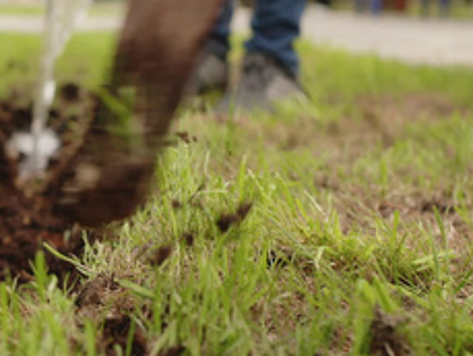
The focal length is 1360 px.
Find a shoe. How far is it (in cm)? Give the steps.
Pixel: (263, 85)
Edge pixels: (222, 100), (296, 79)
Size in pixels = √((296 - 222)² + (100 - 79)²) = 77 px
Real size ≈ 15.2 cm
Depth = focal length × real size / size in pixels = 1360 × 15.2 / 77 = 268.5 cm
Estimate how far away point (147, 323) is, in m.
1.59
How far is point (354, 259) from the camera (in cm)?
173.4
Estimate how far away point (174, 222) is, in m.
1.72
